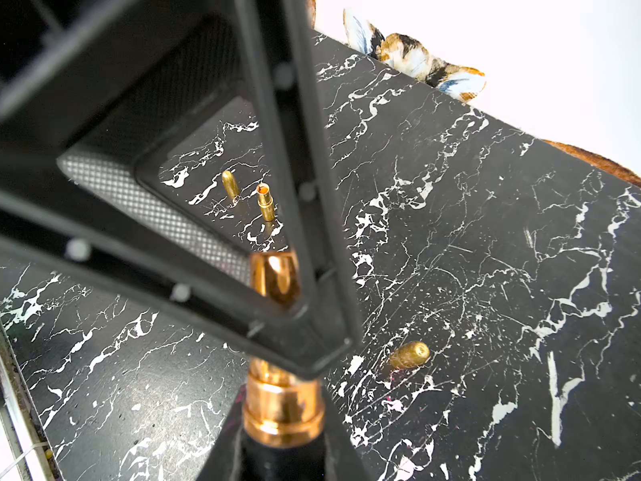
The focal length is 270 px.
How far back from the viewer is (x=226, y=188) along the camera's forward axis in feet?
1.25

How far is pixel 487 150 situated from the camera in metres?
0.43

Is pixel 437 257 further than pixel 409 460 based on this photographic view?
Yes

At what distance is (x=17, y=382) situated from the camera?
0.27m

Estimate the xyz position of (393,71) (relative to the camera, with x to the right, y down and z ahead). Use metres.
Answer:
(0.129, -0.287, 0.515)

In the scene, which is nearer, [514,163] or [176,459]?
[176,459]

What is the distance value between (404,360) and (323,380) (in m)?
0.09

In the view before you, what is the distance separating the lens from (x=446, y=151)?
432 mm

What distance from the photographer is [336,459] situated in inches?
2.50

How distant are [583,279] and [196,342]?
0.45 metres

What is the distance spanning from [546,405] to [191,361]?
36.7 centimetres

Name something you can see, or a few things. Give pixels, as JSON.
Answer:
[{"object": "copper-coloured metal lipstick", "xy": [282, 416]}]

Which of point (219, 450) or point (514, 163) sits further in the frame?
point (514, 163)

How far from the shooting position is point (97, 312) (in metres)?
0.31

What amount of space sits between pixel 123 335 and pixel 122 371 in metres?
0.04

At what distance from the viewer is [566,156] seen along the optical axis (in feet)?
1.41

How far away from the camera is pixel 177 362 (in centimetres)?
29.0

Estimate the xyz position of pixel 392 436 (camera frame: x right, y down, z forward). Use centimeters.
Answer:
(6.9, 17.9, 27.3)
